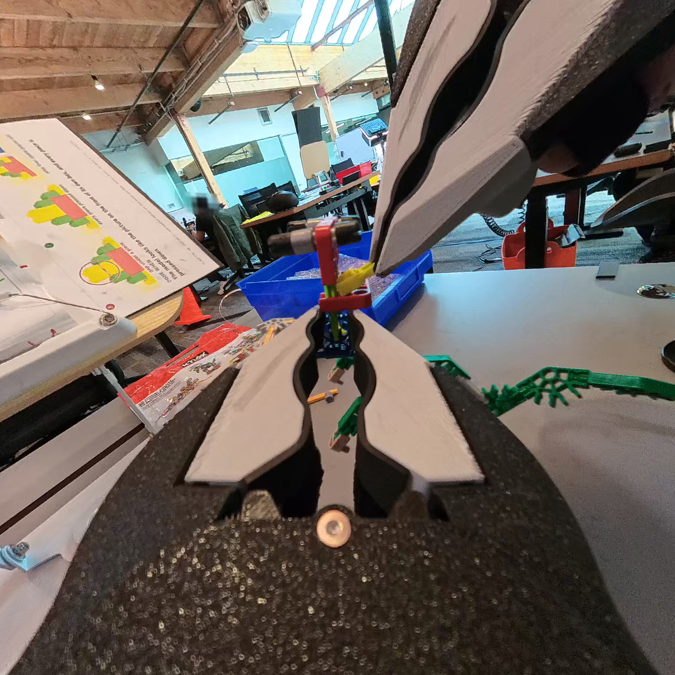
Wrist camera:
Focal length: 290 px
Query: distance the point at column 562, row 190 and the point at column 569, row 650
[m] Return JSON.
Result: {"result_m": 1.566}
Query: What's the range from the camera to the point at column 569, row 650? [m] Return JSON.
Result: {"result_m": 0.038}
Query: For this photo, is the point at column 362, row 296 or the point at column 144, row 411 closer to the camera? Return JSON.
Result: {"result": "point at column 362, row 296"}
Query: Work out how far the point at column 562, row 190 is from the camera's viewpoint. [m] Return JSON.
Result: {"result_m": 1.174}
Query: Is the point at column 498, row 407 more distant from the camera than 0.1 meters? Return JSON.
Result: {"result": true}
